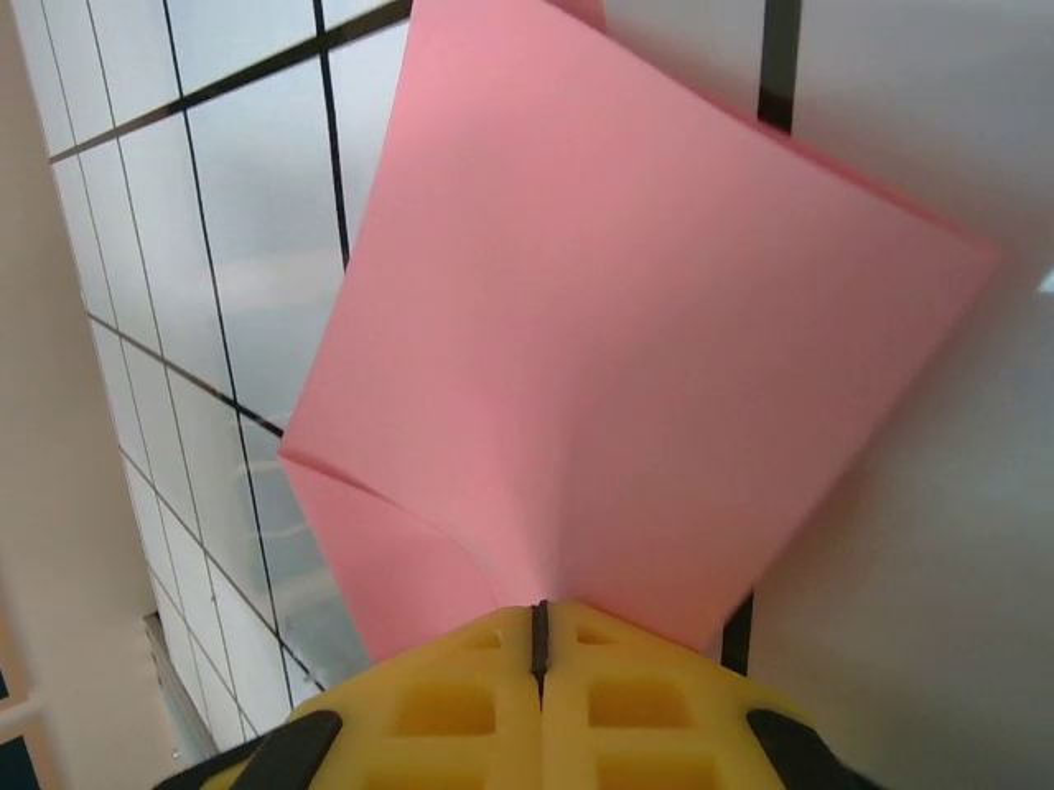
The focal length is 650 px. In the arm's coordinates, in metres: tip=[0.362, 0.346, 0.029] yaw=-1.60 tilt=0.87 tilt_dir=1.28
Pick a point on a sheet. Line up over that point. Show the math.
Sheet: pixel (628, 361)
Where the gripper would land: (617, 599)
Offset right in the picture ≈ 0.011 m
Offset up in the picture ≈ 0.041 m
Picture right, in the arm's axes = (cos(yaw), sin(yaw)) = (cos(-1.60), sin(-1.60)) = (-0.029, -1.000)
Picture up, in the arm's axes = (-sin(yaw), cos(yaw)) = (1.000, -0.029)
Move = offset right × picture right + offset up × picture up = 0.011 × (-0.029, -1.000) + 0.041 × (1.000, -0.029) = (0.041, -0.012) m
Goal = tip + move = (0.362, 0.346) + (0.041, -0.012) = (0.403, 0.334) m
Length of the move = √(0.041² + (-0.012)²) = 0.043 m
Lined up to begin with (within 0.02 m)? 0.043 ≥ 0.02, so no
